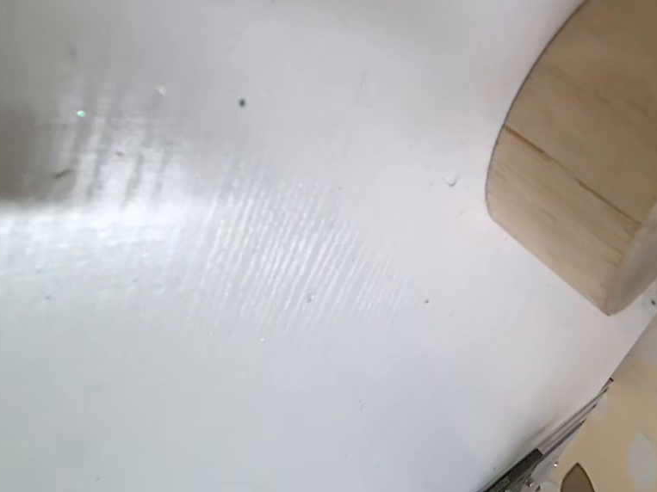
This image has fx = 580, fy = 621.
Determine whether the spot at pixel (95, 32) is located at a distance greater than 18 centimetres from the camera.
No
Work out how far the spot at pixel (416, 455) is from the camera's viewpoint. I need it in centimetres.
31.4 centimetres
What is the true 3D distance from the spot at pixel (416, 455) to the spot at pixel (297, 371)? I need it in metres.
0.165 metres
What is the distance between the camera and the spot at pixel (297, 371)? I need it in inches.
6.9 inches
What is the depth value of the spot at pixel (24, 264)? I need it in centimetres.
10.1 centimetres
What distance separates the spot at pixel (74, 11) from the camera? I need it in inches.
3.2 inches
